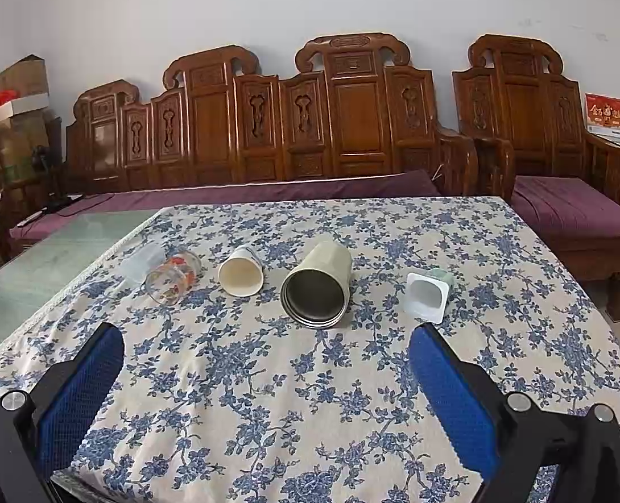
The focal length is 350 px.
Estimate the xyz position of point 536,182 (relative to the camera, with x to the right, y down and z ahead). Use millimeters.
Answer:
(940, -260, 1204)

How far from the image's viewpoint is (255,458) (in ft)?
0.979

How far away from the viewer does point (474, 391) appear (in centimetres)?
8.0

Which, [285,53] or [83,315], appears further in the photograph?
[285,53]

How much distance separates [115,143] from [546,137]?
2.242 m

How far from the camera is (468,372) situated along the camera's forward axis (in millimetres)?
88

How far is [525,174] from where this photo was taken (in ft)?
4.436

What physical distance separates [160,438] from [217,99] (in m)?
1.568

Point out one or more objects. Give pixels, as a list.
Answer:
- glass [173,280]

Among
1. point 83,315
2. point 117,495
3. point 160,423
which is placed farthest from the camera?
point 83,315

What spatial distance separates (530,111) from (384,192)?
0.853 meters

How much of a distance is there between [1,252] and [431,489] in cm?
212.9

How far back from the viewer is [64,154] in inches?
71.67

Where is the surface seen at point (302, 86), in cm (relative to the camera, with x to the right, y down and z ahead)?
(-2.0, -74.6, 146.5)

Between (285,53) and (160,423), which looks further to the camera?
(285,53)

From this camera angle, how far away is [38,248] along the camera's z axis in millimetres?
824

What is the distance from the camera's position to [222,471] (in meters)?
0.283

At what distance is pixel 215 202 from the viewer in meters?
1.384
